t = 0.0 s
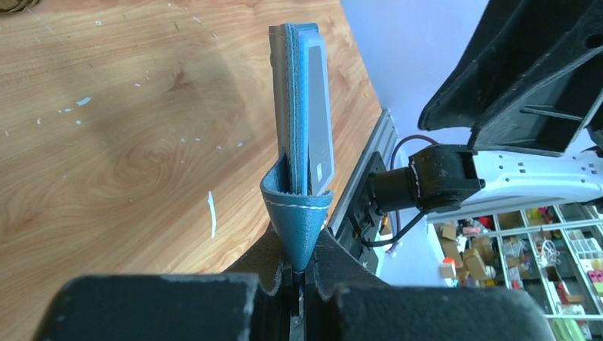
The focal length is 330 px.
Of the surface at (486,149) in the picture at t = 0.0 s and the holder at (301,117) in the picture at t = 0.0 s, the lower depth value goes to the holder at (301,117) in the picture at t = 0.0 s.
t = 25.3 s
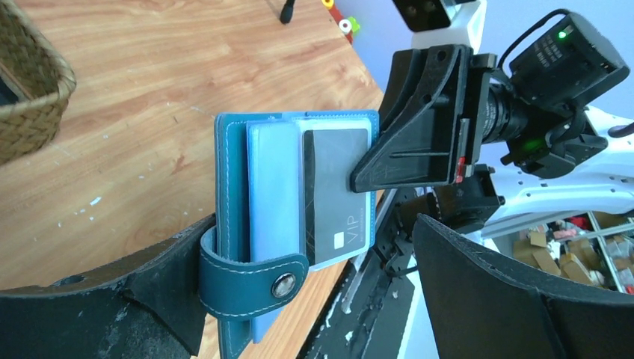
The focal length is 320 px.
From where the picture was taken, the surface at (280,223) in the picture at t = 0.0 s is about 8.4 cm away.
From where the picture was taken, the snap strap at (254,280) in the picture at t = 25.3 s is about 10.3 cm away.
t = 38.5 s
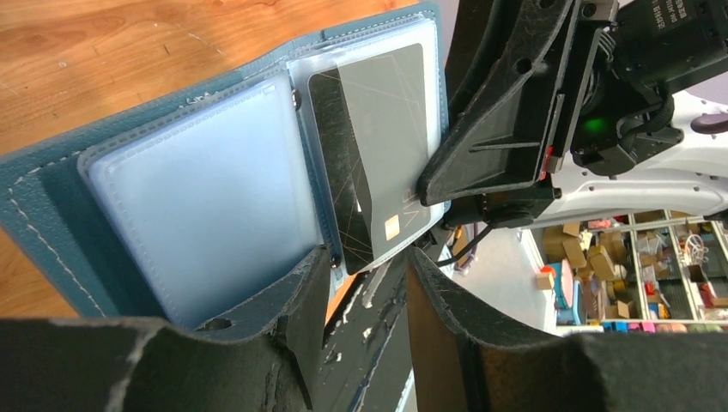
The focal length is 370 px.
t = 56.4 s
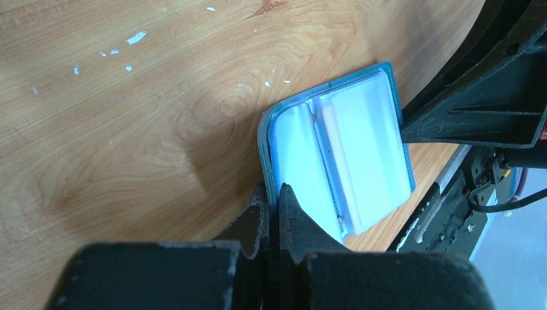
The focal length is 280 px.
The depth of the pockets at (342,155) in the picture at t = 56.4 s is 17.2 cm.
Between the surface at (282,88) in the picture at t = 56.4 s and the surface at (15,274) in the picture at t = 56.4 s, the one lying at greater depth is the surface at (282,88) in the picture at t = 56.4 s.
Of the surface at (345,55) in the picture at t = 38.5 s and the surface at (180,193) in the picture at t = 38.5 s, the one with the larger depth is the surface at (345,55) in the picture at t = 38.5 s.
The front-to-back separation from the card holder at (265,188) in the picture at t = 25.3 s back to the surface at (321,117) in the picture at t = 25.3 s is 6.2 cm.
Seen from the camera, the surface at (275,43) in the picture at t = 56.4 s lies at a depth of 15.5 cm.
